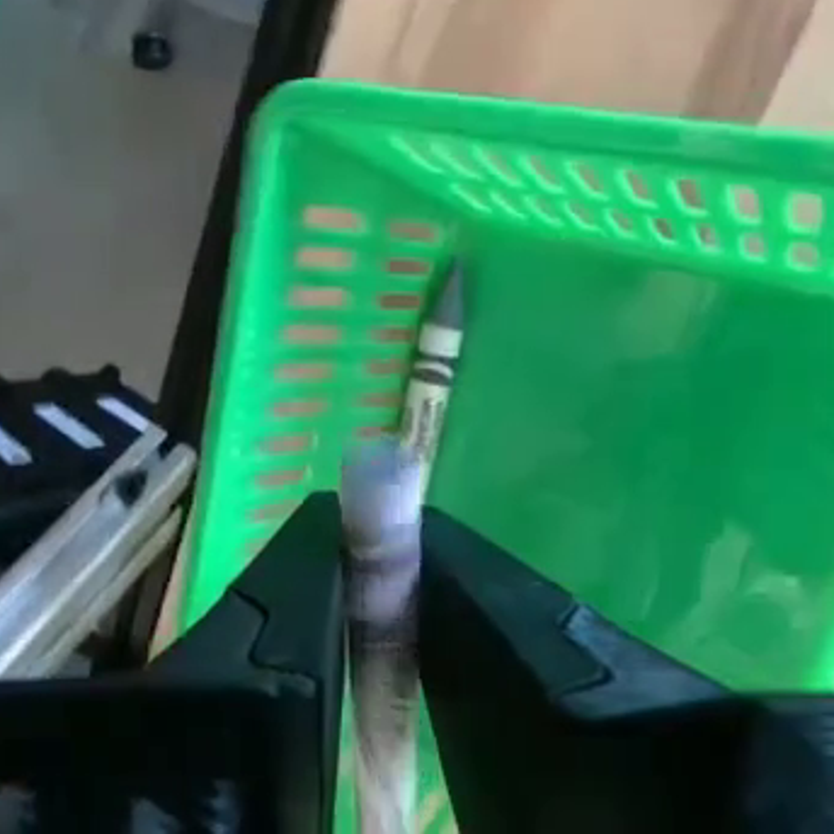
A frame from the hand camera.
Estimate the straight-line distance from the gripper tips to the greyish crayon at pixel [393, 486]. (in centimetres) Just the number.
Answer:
2.1
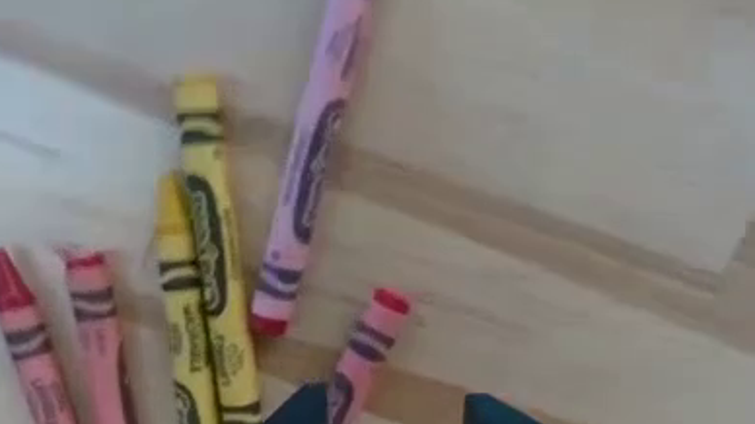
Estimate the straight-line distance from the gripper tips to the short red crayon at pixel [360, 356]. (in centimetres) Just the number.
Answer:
2.9
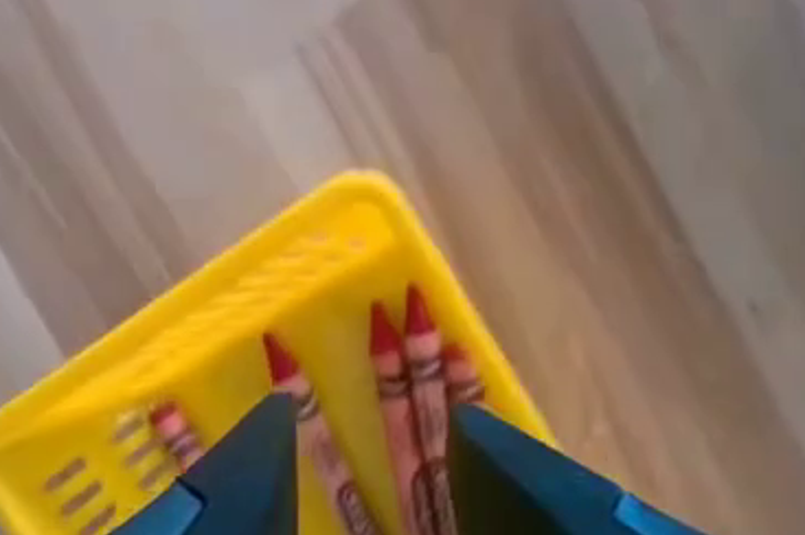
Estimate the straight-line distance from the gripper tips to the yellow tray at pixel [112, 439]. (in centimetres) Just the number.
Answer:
10.3
